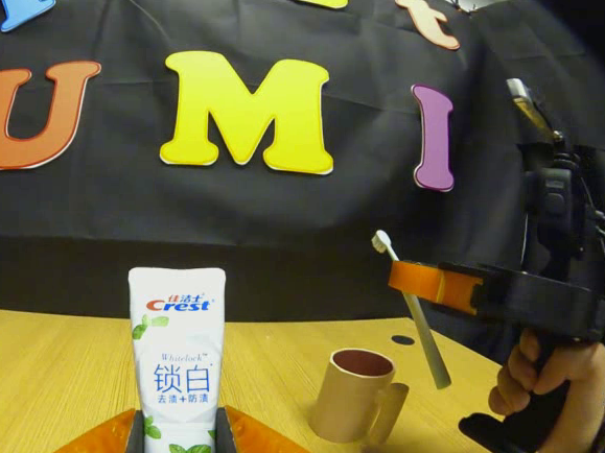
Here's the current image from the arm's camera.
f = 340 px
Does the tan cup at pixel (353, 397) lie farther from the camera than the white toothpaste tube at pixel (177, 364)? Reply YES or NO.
YES
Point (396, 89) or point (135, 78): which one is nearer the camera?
point (135, 78)
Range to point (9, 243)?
427 millimetres
